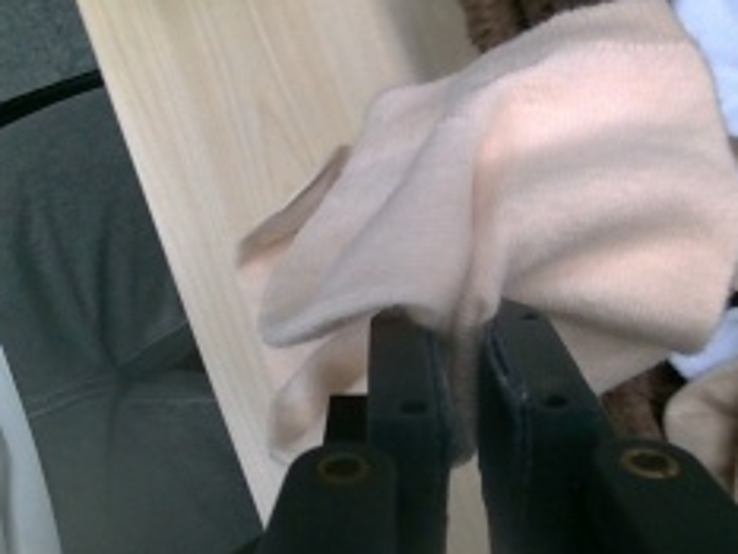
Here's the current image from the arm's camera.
how far is the spot at pixel (102, 235) from the spot at pixel (178, 482) in real life
Roughly is fine.
My estimate is 168 mm.
Is it more than 300 mm from the camera to the spot at pixel (178, 482)? (yes/no)
Yes
Where along the depth axis is the spot at pixel (521, 508), counting from the camera? Roughly is fine.
Estimated at 77 mm.
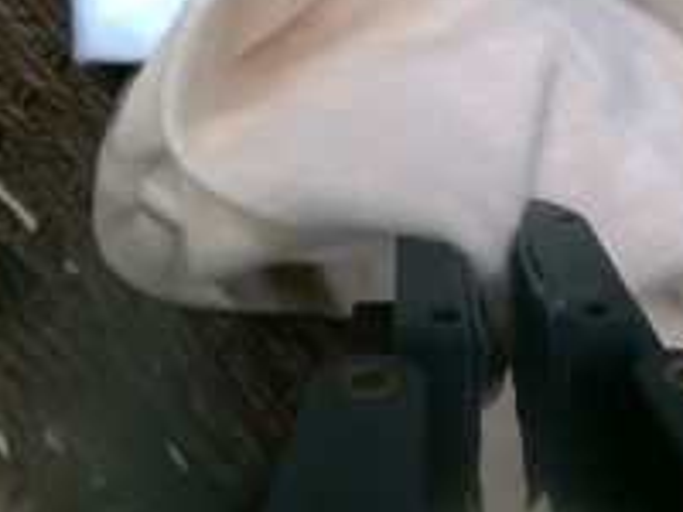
how far is the spot at pixel (309, 285) from the spot at pixel (93, 220) in real life
Roughly is fine.
My estimate is 55 mm.
Is it more than 60 mm from the camera to the spot at pixel (551, 459)? (yes/no)
Yes
Where along the depth axis is the spot at pixel (609, 472), counting from the camera? Roughly is fine.
Estimated at 78 mm.
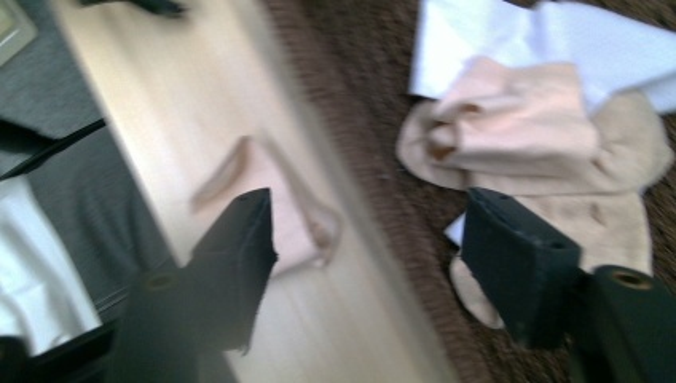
how far is the spot at pixel (420, 324) from the folded cloth at (295, 216) in real life
Roughly is fine.
My estimate is 125 mm.
Is it more than 130 mm from the camera to the folded cloth at (295, 216)? (yes/no)
Yes
Where along the depth axis is the spot at pixel (153, 71), counting from the camera? Roughly is fine.
Estimated at 290 mm.
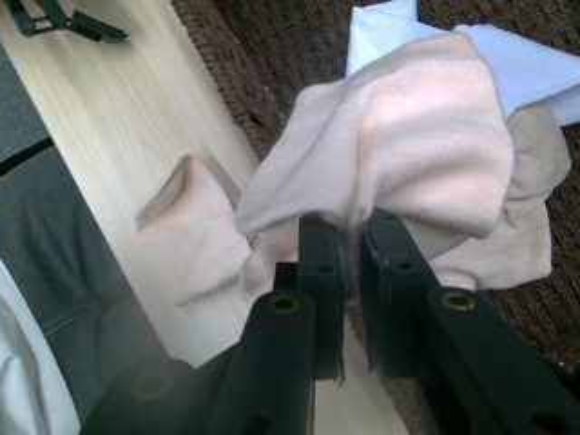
how far is the pink cloth at (408, 144) from the spot at pixel (60, 198) in real life
Roughly is fine.
My estimate is 440 mm.
Is it more than 60 mm from the camera to the pink cloth at (408, 144)? (yes/no)
Yes
Where along the depth axis is the spot at pixel (138, 164), counting from the camera? Roughly is fine.
Estimated at 343 mm.
